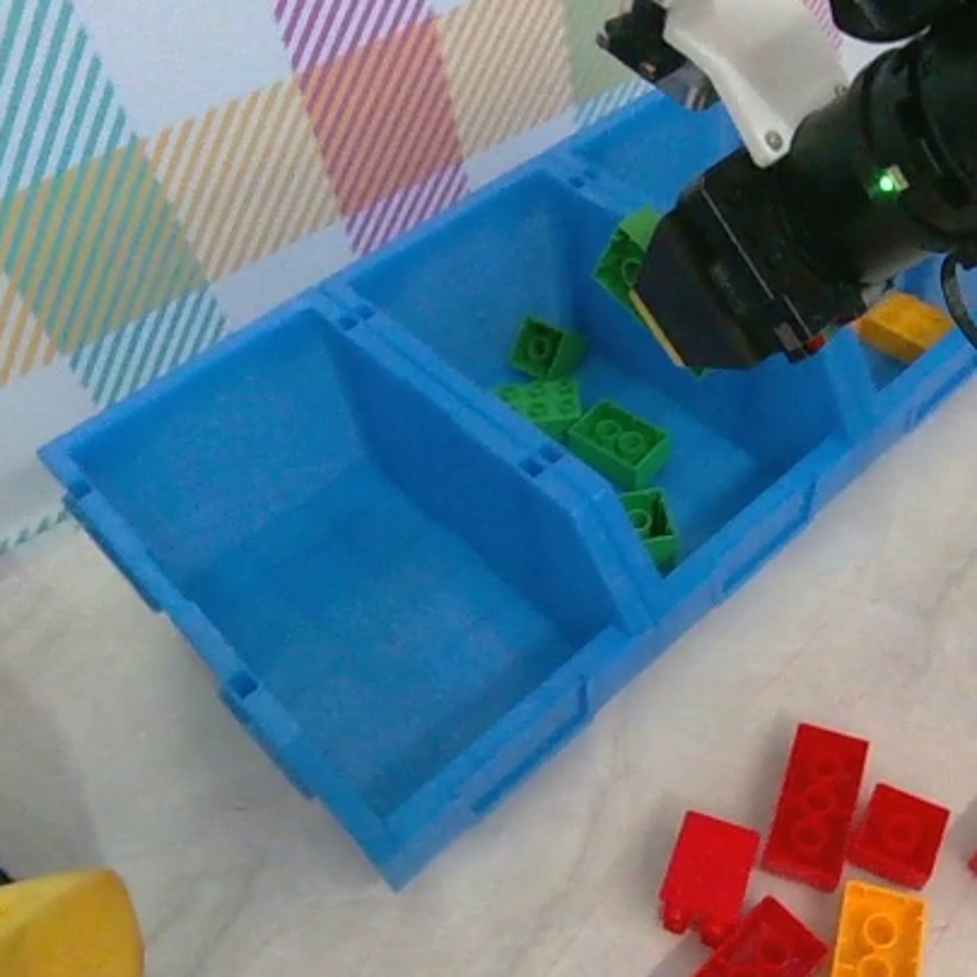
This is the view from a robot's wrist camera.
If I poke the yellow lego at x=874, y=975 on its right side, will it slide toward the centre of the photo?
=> yes
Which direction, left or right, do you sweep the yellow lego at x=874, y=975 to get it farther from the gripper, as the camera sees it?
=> right
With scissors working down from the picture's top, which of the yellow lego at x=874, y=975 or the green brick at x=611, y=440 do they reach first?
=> the green brick
